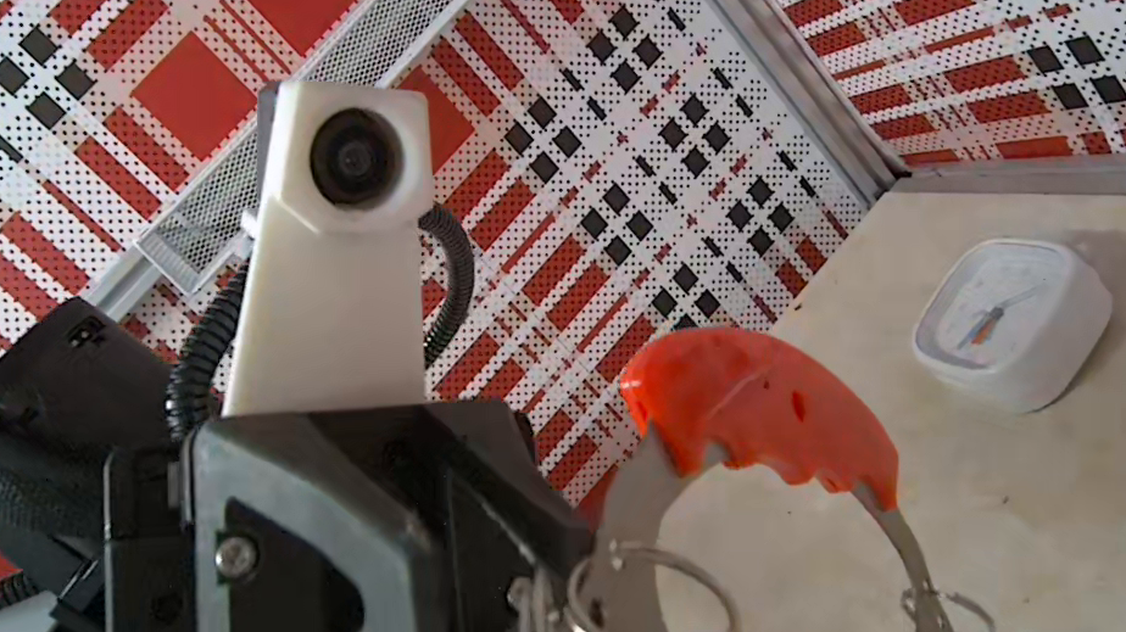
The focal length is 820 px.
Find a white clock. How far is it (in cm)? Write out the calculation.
Pixel: (1021, 307)
Edges: (967, 392), (1062, 246)
Apparent size = √((1062 − 967)² + (392 − 246)²) = 174 px
Physical size ≈ 9.3 cm
Distance from the camera = focal length × physical size ÷ apparent size = 820 × 9.3 ÷ 174 = 43.8 cm
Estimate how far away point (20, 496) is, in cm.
22.3
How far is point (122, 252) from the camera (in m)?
0.667
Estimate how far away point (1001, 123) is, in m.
0.669
